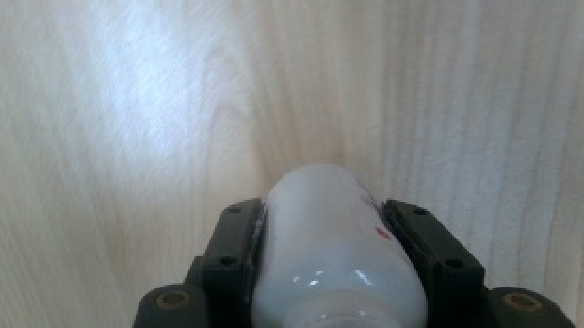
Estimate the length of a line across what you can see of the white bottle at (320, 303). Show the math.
Physical size ~ 3.0 cm
Edges: (253, 303), (424, 303)
Size in the image = 424 - 253 = 171 px
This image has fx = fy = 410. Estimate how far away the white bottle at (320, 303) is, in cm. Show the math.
Distance = focal length * physical size / size in the image = 410 * 3.0 / 171 = 7.2 cm
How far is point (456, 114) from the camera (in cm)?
11.8
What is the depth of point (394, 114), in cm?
11.8
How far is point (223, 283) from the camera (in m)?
0.075
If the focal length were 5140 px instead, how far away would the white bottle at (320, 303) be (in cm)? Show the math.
Distance = focal length * physical size / size in the image = 5140 * 3.0 / 171 = 90.2 cm
